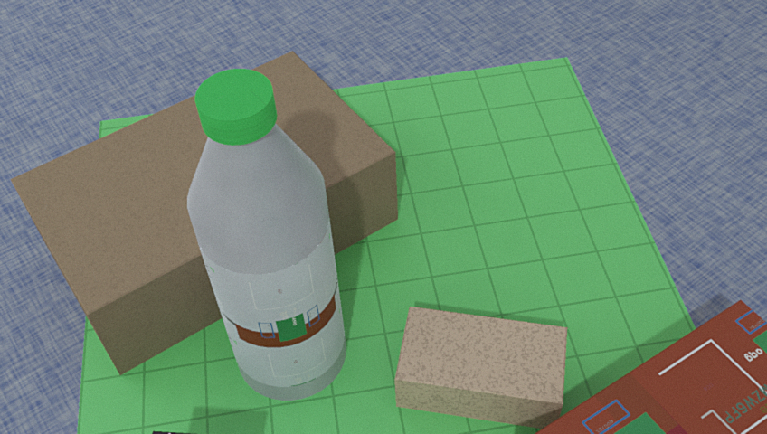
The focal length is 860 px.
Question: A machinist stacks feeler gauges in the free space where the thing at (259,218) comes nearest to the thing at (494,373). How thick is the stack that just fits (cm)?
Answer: 3.3 cm

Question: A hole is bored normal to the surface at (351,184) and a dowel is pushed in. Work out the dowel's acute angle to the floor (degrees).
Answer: 0°

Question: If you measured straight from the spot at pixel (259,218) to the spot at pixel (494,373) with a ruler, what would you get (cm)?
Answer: 15.3 cm

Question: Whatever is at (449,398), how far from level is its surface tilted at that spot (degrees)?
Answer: 90°

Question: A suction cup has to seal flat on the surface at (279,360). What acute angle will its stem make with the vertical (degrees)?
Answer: 90°

